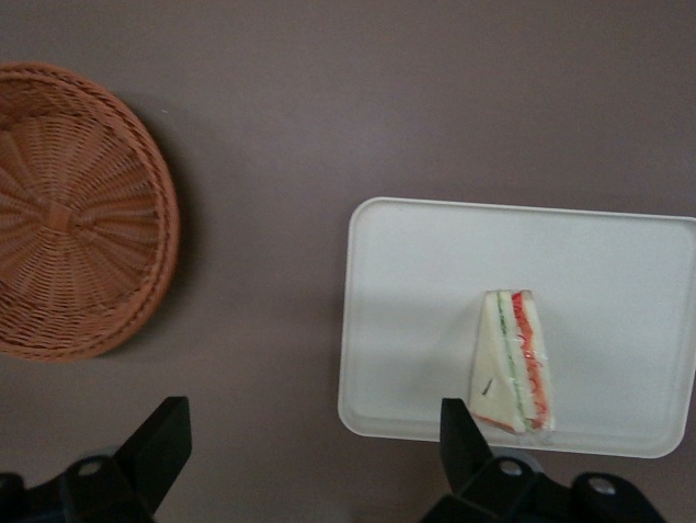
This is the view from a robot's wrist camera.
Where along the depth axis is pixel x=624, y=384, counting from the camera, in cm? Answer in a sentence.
It's 45.7 cm away.
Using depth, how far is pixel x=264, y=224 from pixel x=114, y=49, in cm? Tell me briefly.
About 24.0 cm apart.
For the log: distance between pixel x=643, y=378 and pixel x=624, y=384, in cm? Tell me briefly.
About 2.1 cm.
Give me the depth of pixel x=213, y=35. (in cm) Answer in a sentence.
The depth is 44.1 cm.
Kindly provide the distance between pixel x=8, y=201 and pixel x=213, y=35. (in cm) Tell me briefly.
Roughly 28.5 cm.
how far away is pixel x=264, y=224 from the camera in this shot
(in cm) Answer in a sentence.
I'd estimate 46.2 cm.
